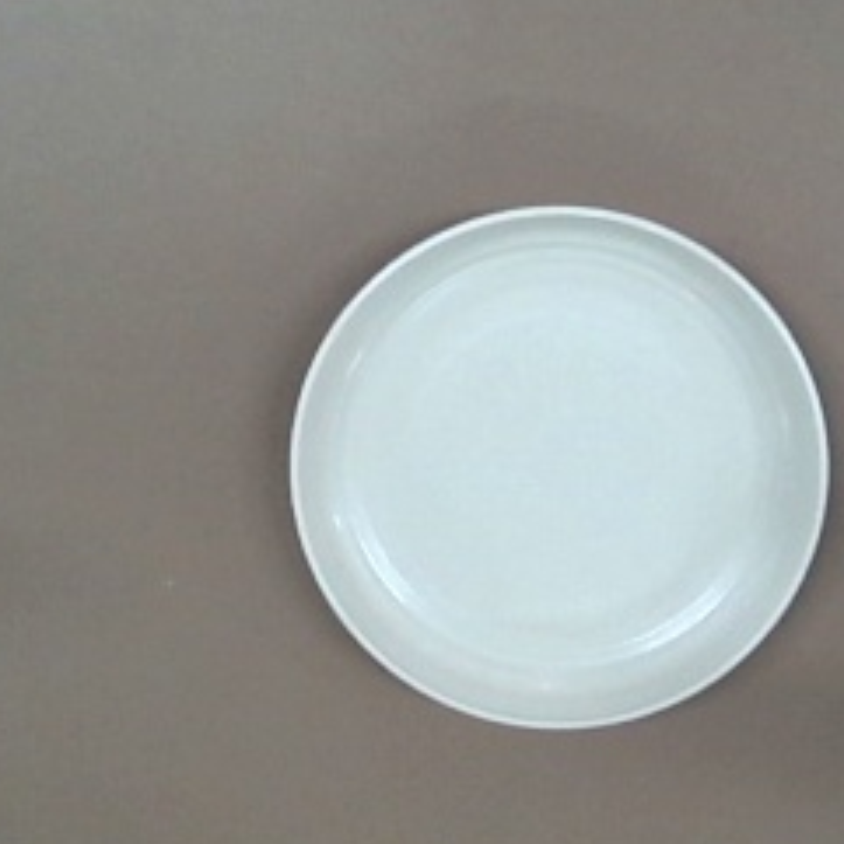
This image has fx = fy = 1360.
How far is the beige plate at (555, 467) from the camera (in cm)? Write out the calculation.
Physical span ~ 20.0 cm
Opposite edges: (288, 469), (828, 469)
Span in the image = 828 - 288 = 540 px
Distance from the camera = focal length * physical span / span in the image = 1360 * 20.0 / 540 = 50.4 cm
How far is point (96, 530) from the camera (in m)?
0.54
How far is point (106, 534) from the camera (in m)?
0.54
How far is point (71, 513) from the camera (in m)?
0.54
